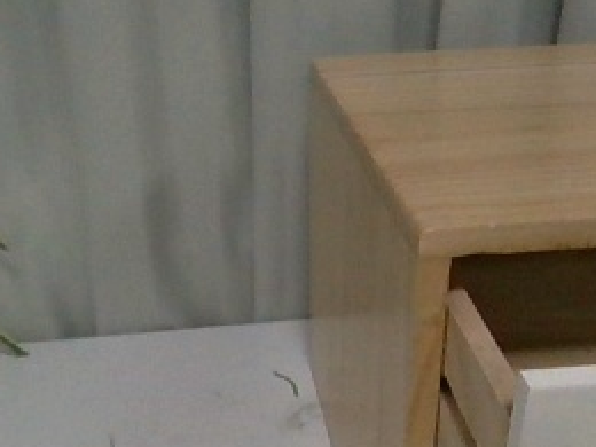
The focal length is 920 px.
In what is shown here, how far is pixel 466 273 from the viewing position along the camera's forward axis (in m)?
0.34

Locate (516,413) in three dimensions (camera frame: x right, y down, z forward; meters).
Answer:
(0.059, 0.051, 0.244)

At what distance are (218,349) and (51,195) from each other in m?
0.15

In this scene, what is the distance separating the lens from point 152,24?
568mm

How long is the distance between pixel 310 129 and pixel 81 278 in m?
0.20

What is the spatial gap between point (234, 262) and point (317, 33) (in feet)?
0.54

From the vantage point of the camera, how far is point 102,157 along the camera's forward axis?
0.60 meters

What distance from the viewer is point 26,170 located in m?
0.59

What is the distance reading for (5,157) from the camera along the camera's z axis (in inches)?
23.06

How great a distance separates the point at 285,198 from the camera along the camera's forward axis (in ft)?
2.05

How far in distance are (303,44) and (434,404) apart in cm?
31.4

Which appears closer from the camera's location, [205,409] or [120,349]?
[205,409]

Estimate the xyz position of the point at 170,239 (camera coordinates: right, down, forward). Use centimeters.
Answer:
(-8.8, 1.2, 63.0)

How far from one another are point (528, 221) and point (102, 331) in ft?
1.36

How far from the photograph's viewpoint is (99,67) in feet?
1.88

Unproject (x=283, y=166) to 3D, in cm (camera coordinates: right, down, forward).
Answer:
(-1.1, -3.6, 61.4)

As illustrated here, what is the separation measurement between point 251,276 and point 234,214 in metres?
0.05

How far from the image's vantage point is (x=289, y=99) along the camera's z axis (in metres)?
0.59

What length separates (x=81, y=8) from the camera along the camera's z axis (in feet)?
1.83
